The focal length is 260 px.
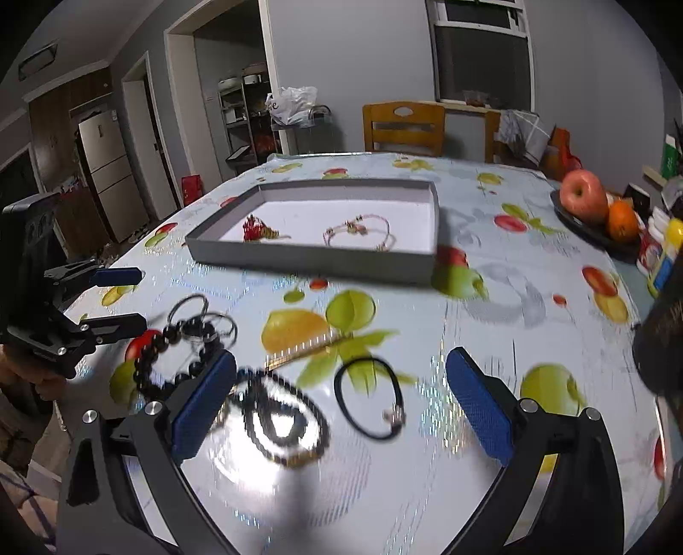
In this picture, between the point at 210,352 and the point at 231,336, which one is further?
the point at 231,336

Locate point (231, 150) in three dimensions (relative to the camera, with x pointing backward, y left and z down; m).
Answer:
(-2.398, 1.141, -1.378)

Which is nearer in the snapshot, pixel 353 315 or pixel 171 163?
pixel 353 315

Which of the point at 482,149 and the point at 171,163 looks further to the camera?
the point at 171,163

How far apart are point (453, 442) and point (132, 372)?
0.866ft

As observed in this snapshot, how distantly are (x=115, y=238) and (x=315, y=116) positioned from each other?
307.5cm

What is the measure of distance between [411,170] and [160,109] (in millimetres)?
2644

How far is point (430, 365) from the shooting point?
0.550 feet

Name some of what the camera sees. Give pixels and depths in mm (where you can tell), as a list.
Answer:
- grey tray (316,256): 243 mm
- black cord bracelet (369,397)

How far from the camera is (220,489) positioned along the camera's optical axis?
0.107 metres

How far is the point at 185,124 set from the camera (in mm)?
1797

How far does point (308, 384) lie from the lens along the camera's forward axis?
0.168 metres

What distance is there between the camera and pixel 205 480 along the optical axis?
111 millimetres

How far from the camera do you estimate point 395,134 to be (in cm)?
113.2

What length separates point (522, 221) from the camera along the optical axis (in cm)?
31.5

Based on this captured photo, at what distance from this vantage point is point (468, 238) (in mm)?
290

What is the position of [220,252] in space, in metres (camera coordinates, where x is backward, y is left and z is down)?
(-0.280, 0.136, -0.032)

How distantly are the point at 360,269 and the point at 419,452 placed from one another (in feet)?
0.528
